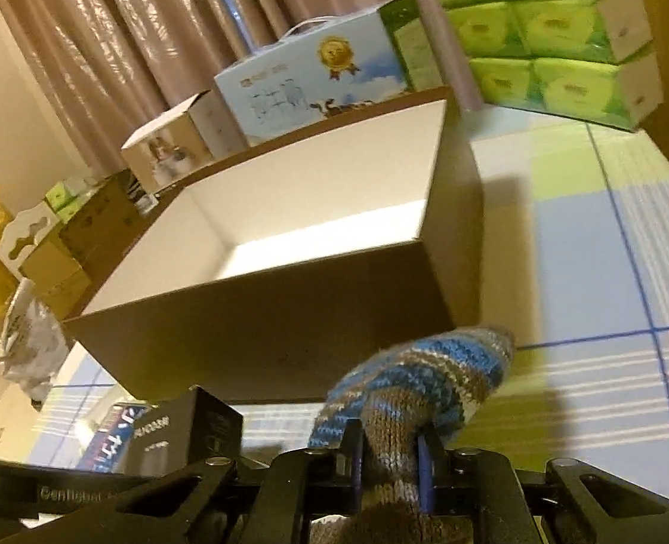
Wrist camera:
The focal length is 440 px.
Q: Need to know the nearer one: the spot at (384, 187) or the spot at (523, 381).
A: spot at (523, 381)
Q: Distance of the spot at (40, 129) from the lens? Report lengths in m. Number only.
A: 1.679
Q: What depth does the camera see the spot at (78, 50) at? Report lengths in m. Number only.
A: 1.495
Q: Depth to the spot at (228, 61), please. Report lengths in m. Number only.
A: 1.433
